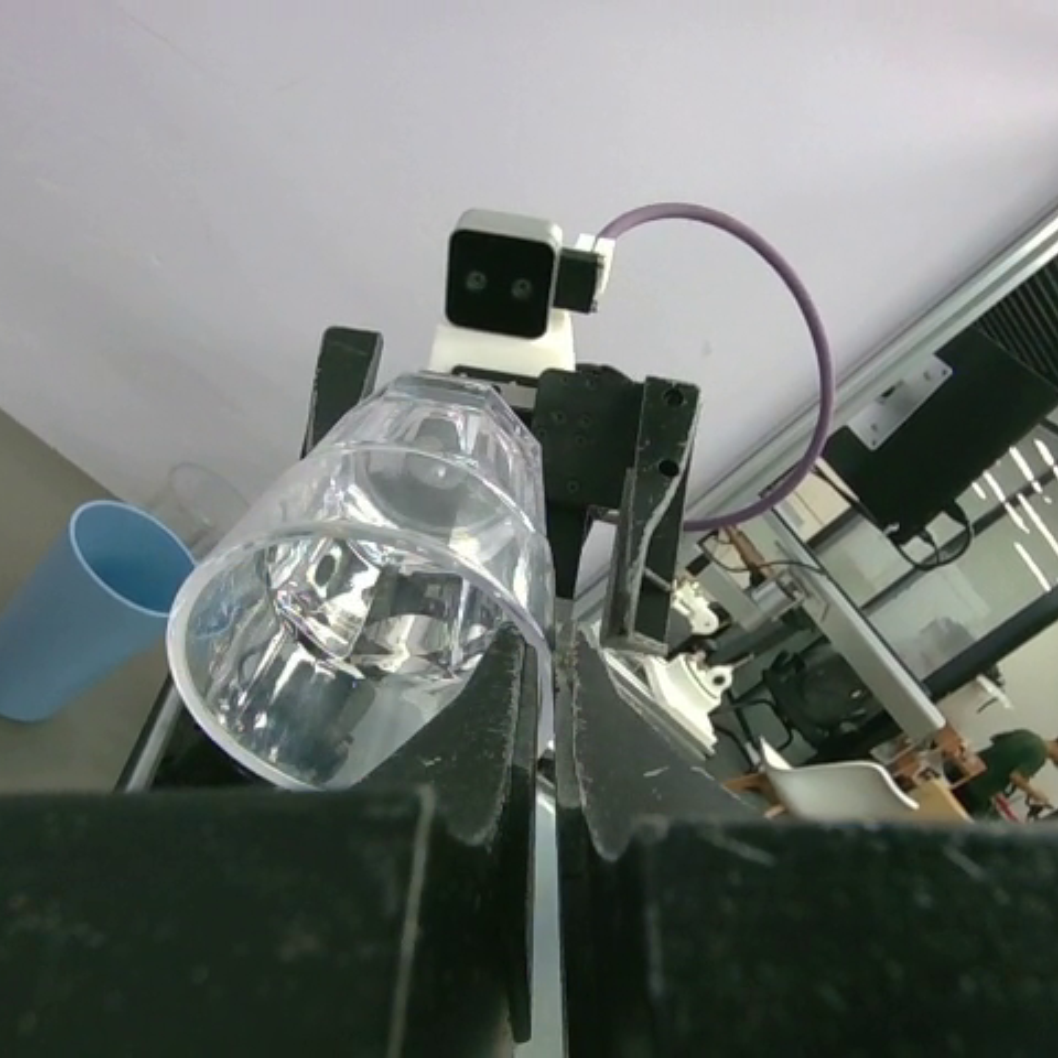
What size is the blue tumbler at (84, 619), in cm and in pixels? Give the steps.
Actual size ≈ 14.5 cm
Opposite edges: (13, 717), (157, 520)
Size in pixels = sqrt((157 - 13)^2 + (717 - 520)^2) = 244 px
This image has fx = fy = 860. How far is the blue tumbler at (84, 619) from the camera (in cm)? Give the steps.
Distance = focal length * actual size / size in pixels = 860 * 14.5 / 244 = 51.1 cm
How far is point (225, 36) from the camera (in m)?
0.644
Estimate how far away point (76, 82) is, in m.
0.651
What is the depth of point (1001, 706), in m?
4.338
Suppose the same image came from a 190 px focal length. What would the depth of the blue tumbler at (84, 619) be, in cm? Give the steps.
Distance = focal length * actual size / size in pixels = 190 * 14.5 / 244 = 11.3 cm
